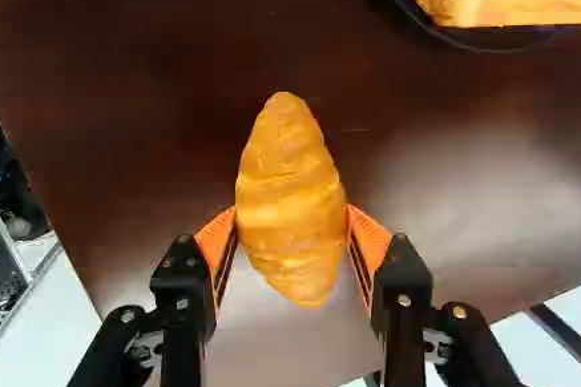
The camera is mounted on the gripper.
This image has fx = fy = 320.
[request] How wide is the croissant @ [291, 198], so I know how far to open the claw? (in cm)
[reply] around 6.1 cm
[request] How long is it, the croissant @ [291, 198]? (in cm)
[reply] around 12.2 cm
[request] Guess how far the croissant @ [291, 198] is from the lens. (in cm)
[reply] around 16.7 cm
